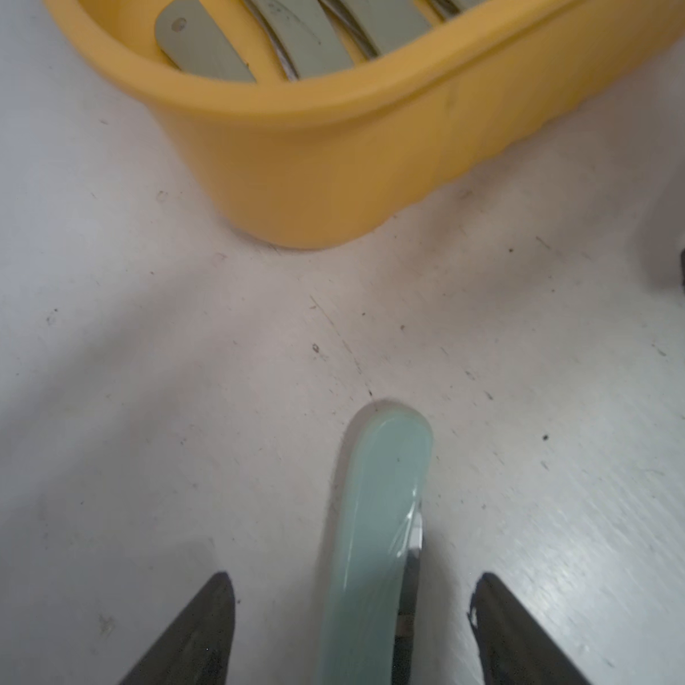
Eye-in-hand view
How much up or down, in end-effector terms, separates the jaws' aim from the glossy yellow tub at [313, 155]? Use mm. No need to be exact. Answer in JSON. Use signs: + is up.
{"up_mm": 89}

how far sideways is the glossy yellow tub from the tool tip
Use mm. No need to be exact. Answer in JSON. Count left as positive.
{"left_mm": 5}

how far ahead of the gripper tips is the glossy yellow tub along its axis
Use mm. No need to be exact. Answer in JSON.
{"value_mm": 31}

